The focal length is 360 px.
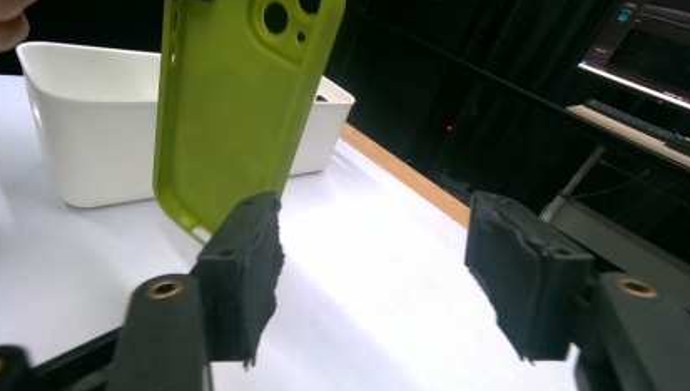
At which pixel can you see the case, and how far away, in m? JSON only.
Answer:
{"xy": [241, 112], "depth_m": 0.159}

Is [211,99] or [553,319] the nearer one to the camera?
[553,319]

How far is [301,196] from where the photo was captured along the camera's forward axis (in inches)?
15.23

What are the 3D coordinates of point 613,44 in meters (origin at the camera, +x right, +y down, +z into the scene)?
(0.984, -0.553, 1.329)

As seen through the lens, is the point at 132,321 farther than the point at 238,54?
No

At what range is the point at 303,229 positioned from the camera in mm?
342

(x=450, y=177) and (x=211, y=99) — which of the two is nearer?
(x=211, y=99)

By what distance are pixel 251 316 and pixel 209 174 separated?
0.420ft

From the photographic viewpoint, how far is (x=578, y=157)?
1.79 meters

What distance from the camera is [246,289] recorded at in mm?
67

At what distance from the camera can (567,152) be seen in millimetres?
1809

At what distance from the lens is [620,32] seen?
1.31 meters

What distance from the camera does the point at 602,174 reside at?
1.59 m

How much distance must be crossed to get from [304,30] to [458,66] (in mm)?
1157

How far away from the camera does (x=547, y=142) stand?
6.059 feet

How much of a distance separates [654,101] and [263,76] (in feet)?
5.42

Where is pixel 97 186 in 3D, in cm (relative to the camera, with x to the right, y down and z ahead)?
(-18.3, -0.7, 26.4)

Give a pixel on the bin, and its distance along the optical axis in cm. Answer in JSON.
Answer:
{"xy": [96, 146], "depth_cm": 24.5}

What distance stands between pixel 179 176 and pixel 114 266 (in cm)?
9.9
